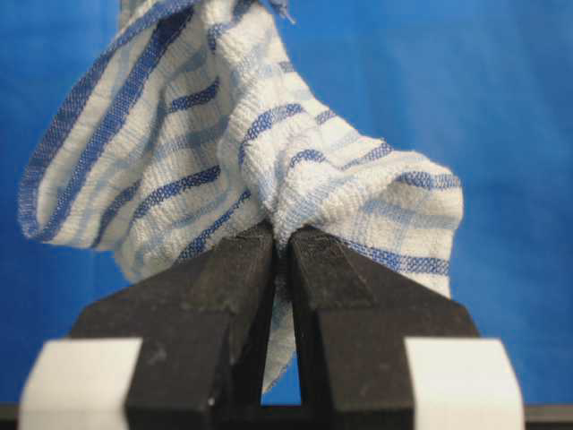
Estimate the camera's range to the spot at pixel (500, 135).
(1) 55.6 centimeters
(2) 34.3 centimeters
(1) 55.6 centimeters
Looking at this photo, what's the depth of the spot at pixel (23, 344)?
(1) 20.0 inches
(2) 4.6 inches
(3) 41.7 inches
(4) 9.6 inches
(1) 20.0 inches
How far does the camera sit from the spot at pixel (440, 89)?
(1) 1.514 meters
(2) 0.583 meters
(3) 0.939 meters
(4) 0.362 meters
(2) 0.583 meters
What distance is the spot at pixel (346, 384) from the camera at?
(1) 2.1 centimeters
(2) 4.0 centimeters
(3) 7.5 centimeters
(3) 7.5 centimeters
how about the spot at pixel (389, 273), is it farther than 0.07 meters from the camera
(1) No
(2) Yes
(2) Yes
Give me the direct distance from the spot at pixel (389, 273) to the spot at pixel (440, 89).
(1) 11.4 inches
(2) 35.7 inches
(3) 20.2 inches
(3) 20.2 inches
